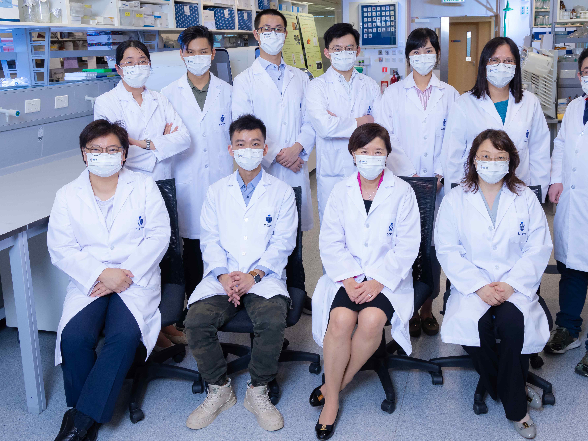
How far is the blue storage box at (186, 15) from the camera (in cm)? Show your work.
Edge pixels: (186, 4), (186, 28)
True size ≈ 26.8 cm
Size in the image = 28 − 4 = 24 px
Focal length ≈ 550 px
Distance = focal length × true size ÷ size in the image = 550 × 26.8 ÷ 24 = 614.2 cm
